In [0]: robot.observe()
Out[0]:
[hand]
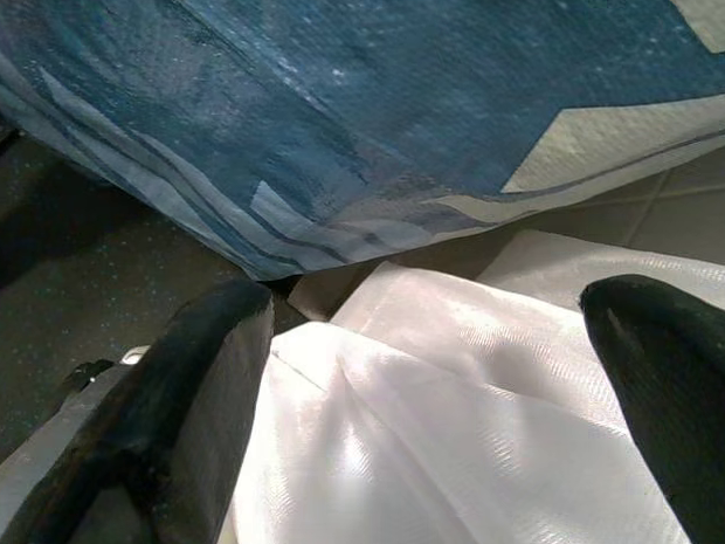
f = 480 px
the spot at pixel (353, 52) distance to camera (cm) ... 14.3
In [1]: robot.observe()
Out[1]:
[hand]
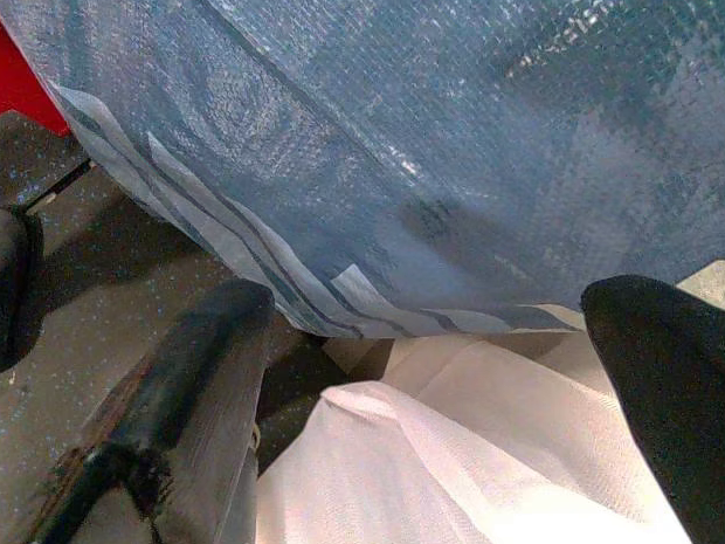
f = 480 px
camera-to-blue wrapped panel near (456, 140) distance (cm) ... 13.9
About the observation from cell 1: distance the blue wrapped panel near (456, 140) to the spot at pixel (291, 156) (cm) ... 7.5
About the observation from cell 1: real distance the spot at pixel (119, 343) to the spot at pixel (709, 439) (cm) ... 59.5
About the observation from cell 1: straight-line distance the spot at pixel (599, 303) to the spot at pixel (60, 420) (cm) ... 61.2
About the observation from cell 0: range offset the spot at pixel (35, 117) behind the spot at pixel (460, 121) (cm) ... 16.4
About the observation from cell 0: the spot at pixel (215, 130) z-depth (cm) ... 20.9
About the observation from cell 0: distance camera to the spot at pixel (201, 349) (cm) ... 6.8
